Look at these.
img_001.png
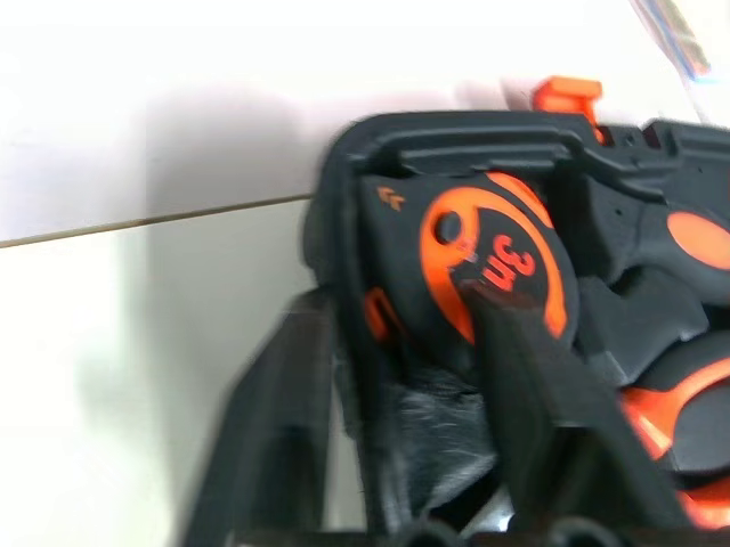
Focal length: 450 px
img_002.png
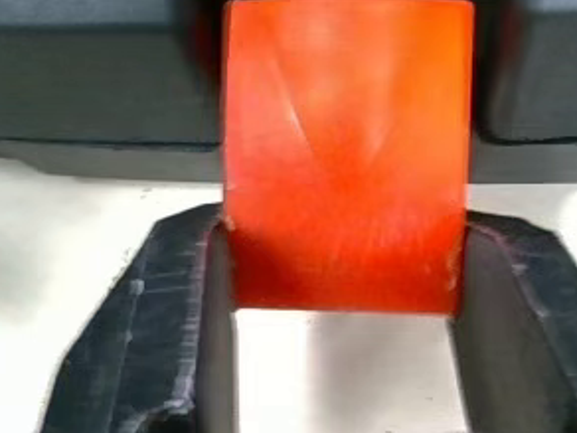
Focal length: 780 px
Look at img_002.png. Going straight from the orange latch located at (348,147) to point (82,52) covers 0.033 m.
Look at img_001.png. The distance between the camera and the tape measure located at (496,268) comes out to 0.112 m.
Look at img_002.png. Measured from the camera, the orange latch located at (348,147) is 0.091 m away.
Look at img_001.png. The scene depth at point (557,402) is 0.062 m.
